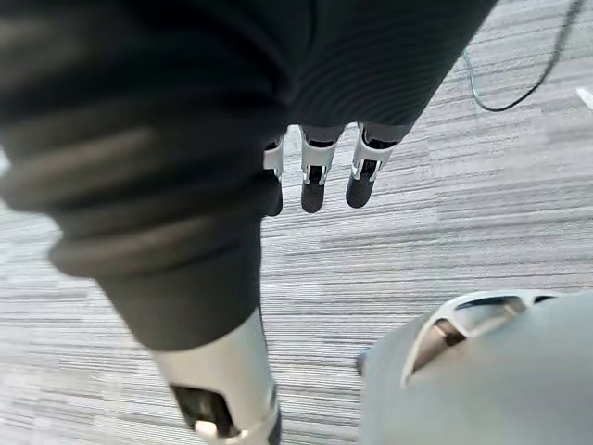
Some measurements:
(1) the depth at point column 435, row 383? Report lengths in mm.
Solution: ~123 mm
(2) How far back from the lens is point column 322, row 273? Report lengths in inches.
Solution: ~23.3 in
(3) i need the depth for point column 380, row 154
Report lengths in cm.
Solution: ~14.4 cm
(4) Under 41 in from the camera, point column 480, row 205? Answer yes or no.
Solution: yes
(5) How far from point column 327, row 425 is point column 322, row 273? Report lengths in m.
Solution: ~0.277 m
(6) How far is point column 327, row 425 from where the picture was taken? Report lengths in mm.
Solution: ~508 mm
